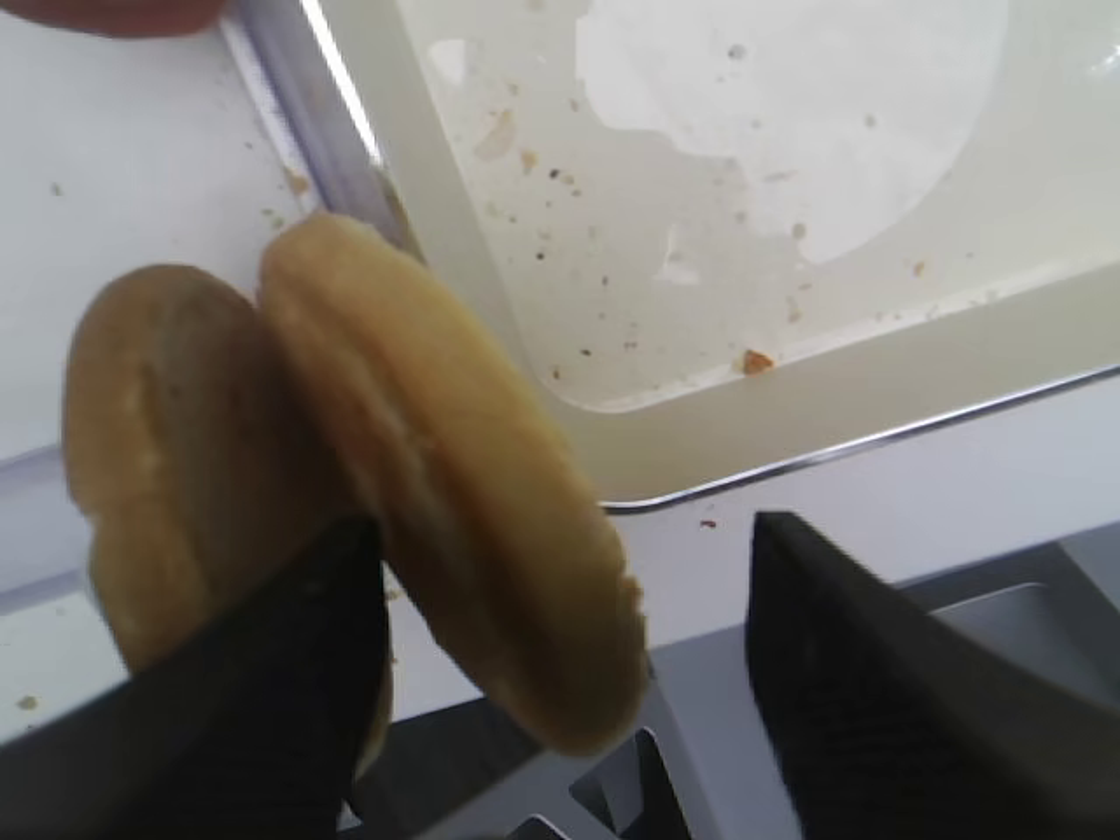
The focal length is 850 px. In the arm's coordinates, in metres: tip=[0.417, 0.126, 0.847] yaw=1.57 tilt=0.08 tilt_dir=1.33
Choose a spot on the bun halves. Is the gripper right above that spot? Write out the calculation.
Bun halves: pixel (440, 524)
Where the gripper would land: (569, 577)
Gap right in the image ~ -0.016 m
Gap up in the image ~ 0.016 m
Image right, in the arm's axes = (cos(yaw), sin(yaw)) = (cos(1.57), sin(1.57)) = (0.001, 1.000)
Image up, in the arm's axes = (-sin(yaw), cos(yaw)) = (-1.000, 0.001)
Move = gap right * image right + gap up * image up = -0.016 * (0.001, 1.000) + 0.016 * (-1.000, 0.001) = (-0.016, -0.016) m
Goal = tip + move = (0.417, 0.126) + (-0.016, -0.016) = (0.401, 0.110) m
Distance to move = sqrt((-0.016)**2 + (-0.016)**2) = 0.023 m
Lined up (within 0.02 m)? 0.023 >= 0.02, so no
